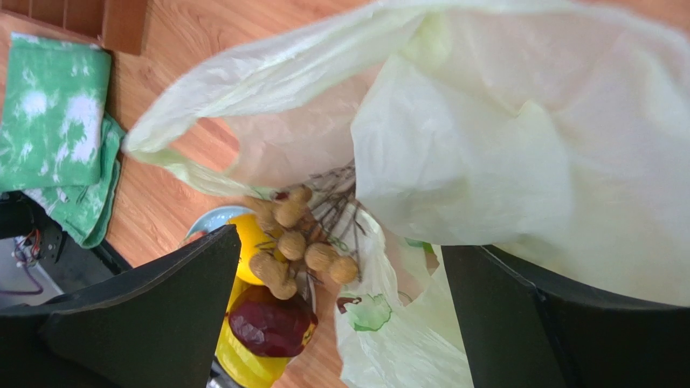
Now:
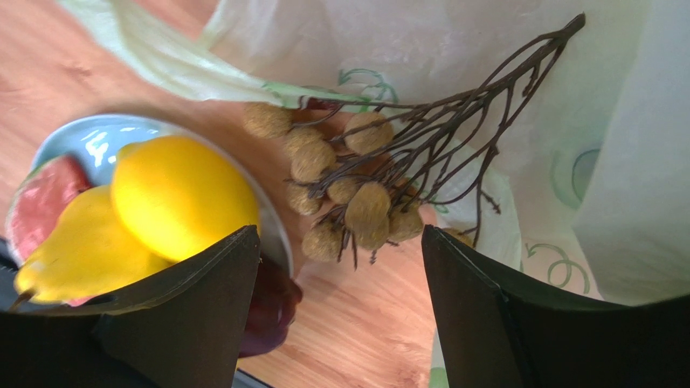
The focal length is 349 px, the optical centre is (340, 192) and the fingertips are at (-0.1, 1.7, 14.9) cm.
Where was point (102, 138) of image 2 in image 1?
[217, 219]
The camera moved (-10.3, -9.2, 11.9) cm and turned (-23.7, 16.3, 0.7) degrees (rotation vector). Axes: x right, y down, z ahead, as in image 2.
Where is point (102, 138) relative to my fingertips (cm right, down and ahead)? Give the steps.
In image 1: (217, 219)
Lens distortion: small
Corrected for the turn = (217, 219) rotated by (23.7, -16.3, -0.7) degrees = (75, 63)
Shift in y = 63 - 138 = -75 px
Pixels from centre = 63 - 192 = -129 px
Depth = (focal length * move down - pixels from centre * move ahead) / shift = (349 * (-9.2) - (-129) * 11.9) / (-75) = (-3210.8 - (-1535.1)) / (-75) = -1675.7 / (-75) = 22.3 cm
Right of the camera ~ -15.4 cm
Down from the camera ~ -3.5 cm
From the fingertips = (right, down, depth) - fingertips = (-15.4, -3.5, 22.3) - (-0.1, 1.7, 14.9) = (-15.3, -5.2, 7.4) cm
Would closing now pinch that exact spot? no
